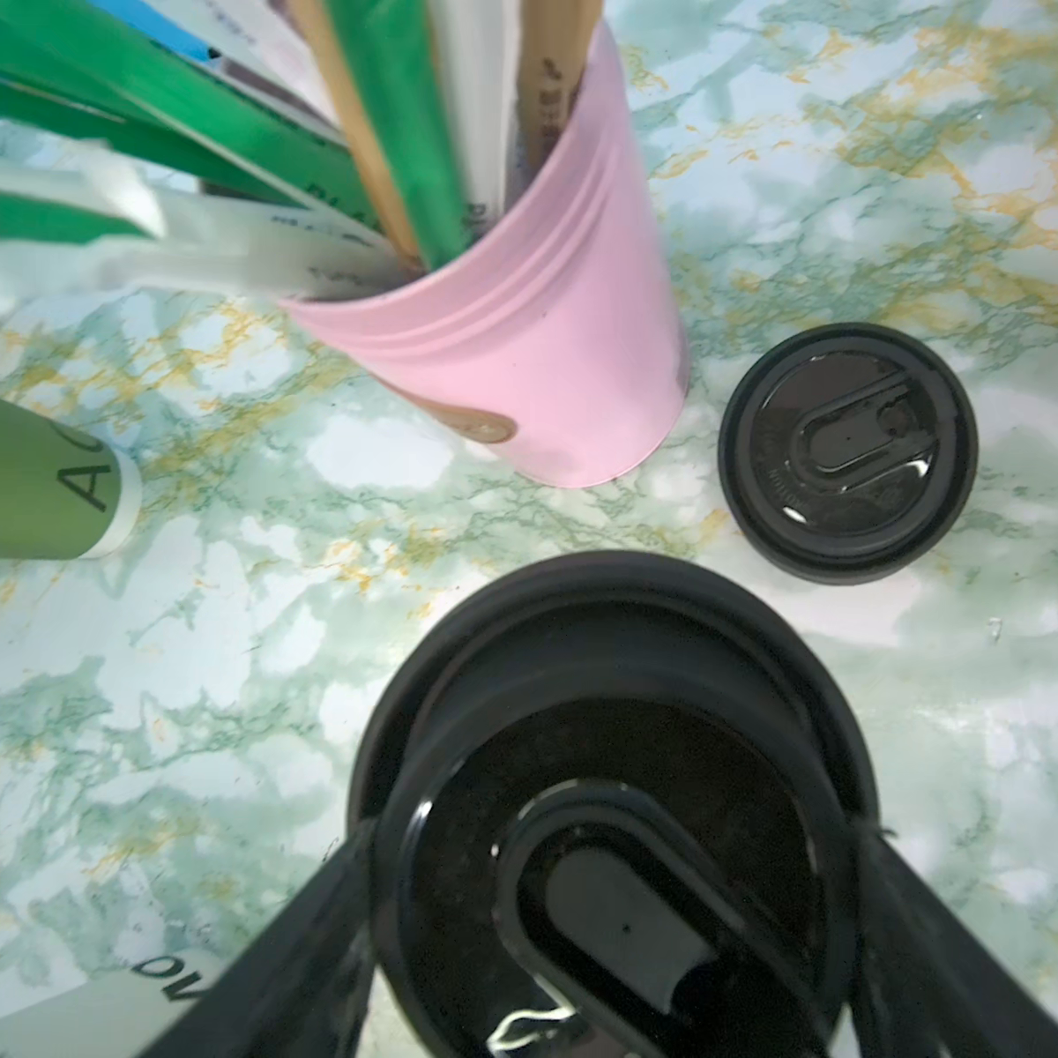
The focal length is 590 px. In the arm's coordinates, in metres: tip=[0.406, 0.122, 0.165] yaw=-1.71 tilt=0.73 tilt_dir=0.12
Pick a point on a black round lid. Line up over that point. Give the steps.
Black round lid: at (849, 420)
Where the gripper would land: (594, 854)
Gap right in the image ≈ 0.065 m
Gap up in the image ≈ 0.105 m
Image right, in the arm's axes = (cos(yaw), sin(yaw)) = (cos(-1.71), sin(-1.71)) = (-0.139, -0.990)
Image up, in the arm's axes = (-sin(yaw), cos(yaw)) = (0.990, -0.139)
Move = gap right × image right + gap up × image up = 0.065 × (-0.139, -0.990) + 0.105 × (0.990, -0.139) = (0.095, -0.079) m
Goal = tip + move = (0.406, 0.122) + (0.095, -0.079) = (0.501, 0.043) m
Distance to move = √(0.095² + (-0.079)²) = 0.124 m
Lined up already (within 0.02 m)? 0.124 ≥ 0.02, so no
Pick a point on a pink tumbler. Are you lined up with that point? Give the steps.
Pink tumbler: at (532, 343)
Where the gripper would land: (594, 854)
Gap right in the image ≈ -0.025 m
Gap up in the image ≈ 0.106 m
Image right, in the arm's axes = (cos(yaw), sin(yaw)) = (cos(-1.71), sin(-1.71)) = (-0.139, -0.990)
Image up, in the arm's axes = (-sin(yaw), cos(yaw)) = (0.990, -0.139)
Move = gap right × image right + gap up × image up = -0.025 × (-0.139, -0.990) + 0.106 × (0.990, -0.139) = (0.108, 0.010) m
Goal = tip + move = (0.406, 0.122) + (0.108, 0.010) = (0.514, 0.132) m
Distance to move = √(0.108² + 0.010²) = 0.108 m
Lined up (within 0.02 m)? 0.108 ≥ 0.02, so no
